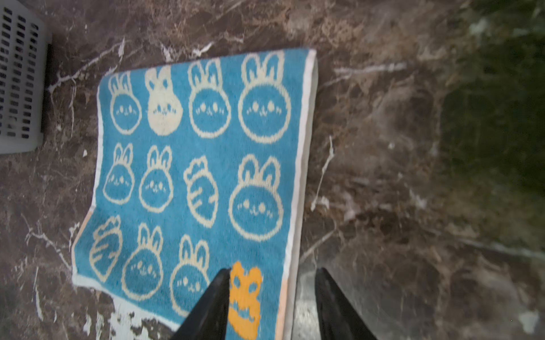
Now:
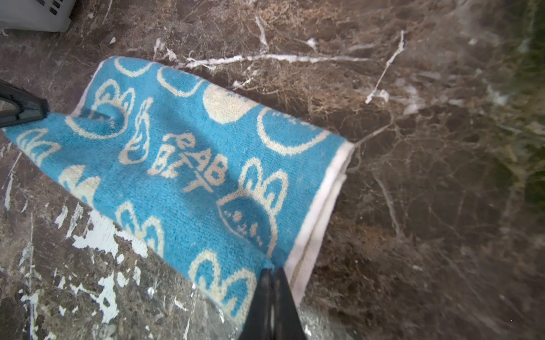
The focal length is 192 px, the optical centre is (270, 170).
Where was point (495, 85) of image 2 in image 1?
[415, 189]
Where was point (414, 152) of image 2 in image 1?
[357, 255]
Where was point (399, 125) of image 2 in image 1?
[342, 231]
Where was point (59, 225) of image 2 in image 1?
[87, 333]
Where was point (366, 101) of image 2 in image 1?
[311, 208]
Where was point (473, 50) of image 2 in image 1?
[393, 154]
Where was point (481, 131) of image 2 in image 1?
[410, 233]
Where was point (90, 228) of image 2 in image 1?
[113, 334]
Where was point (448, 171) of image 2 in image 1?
[388, 273]
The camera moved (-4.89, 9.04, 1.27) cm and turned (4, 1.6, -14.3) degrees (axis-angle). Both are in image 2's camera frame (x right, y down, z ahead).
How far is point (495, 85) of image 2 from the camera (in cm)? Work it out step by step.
In image 1: (415, 189)
Lens distortion: small, but non-square pixels can throw off triangulation
Depth by eye: about 11.3 cm
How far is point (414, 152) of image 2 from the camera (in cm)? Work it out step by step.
In image 1: (357, 255)
Lens distortion: small
Without the rotation = (357, 255) rotated by (-4, -1.6, 14.3) degrees = (328, 289)
Parallax in y = 289 - 152 = 137 px
Pixels from centre = 289 - 170 = 119 px
Depth = (focal length * move down - pixels from centre * move ahead) / parallax = (192 * 9.04 - 119 * 1.27) / 137 = (1735.68 - 151.13) / 137 = 1584.55 / 137 = 11.6 cm
